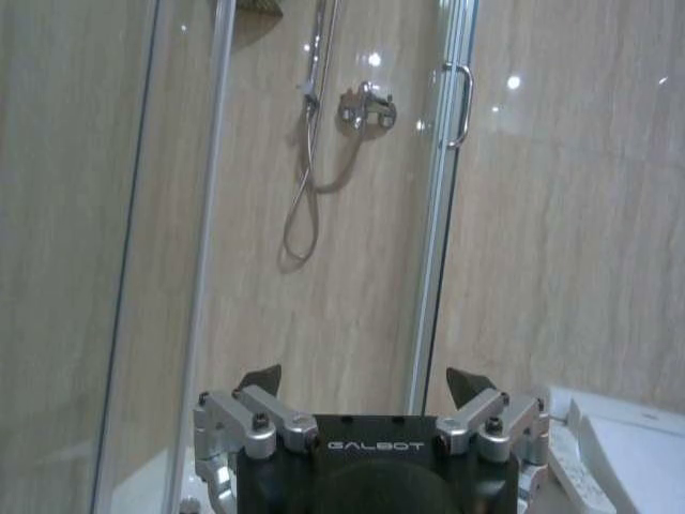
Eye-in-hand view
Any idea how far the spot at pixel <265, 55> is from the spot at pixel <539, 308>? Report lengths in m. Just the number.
1.20

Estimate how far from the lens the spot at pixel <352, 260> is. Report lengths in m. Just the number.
1.25

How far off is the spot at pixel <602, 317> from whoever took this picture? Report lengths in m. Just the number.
1.19

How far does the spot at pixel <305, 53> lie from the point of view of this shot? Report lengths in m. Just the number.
1.31

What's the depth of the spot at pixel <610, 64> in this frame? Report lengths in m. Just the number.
1.24

